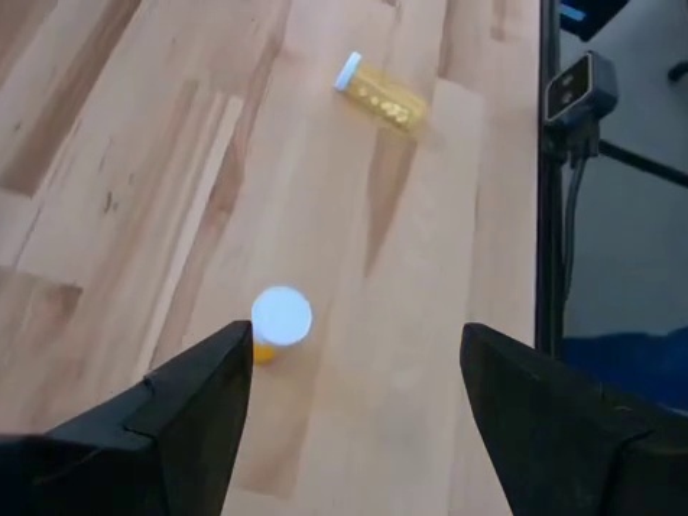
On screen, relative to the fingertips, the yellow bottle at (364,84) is higher.
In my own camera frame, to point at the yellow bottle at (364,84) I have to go up.
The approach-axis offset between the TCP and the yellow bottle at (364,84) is 273 millimeters.
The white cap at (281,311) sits 98 millimeters from the gripper's fingertips.
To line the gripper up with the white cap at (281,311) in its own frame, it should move 29 millimeters to the left and 33 millimeters down.
